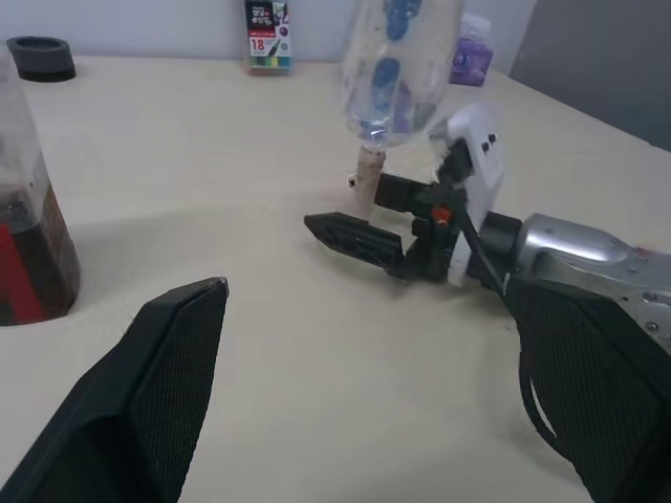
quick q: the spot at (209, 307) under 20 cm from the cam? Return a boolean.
true
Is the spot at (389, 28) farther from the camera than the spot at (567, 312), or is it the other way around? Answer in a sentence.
Seen from the camera, of the spot at (389, 28) and the spot at (567, 312) the further one is the spot at (389, 28).
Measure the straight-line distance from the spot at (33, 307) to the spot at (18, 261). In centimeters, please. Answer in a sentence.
Going straight from the spot at (33, 307) to the spot at (18, 261) covers 3.4 cm.
